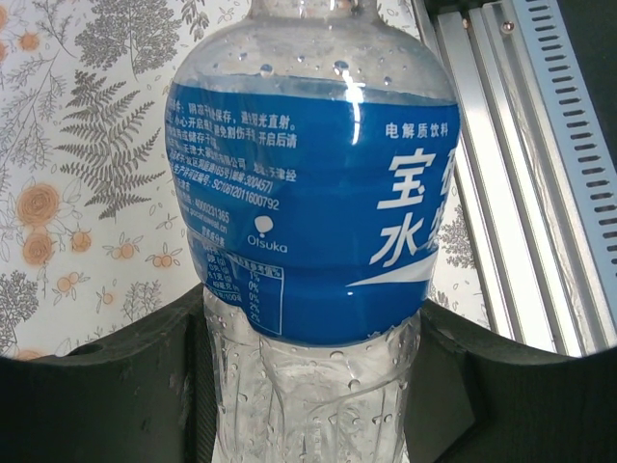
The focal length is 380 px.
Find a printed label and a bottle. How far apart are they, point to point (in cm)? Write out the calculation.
Printed label: at (311, 200), depth ~ 5.9 cm
Bottle: at (311, 116), depth ~ 5.5 cm
Difference in the image plane ~ 1.2 cm
Depth difference = 5.9 - 5.5 = 0.4 cm
Straight-line distance = sqrt(difference in the image plane**2 + depth difference**2) = sqrt(1.2**2 + 0.4**2) = 1.3 cm
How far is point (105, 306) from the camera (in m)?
0.317
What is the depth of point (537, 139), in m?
0.326
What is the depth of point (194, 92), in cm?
6.5
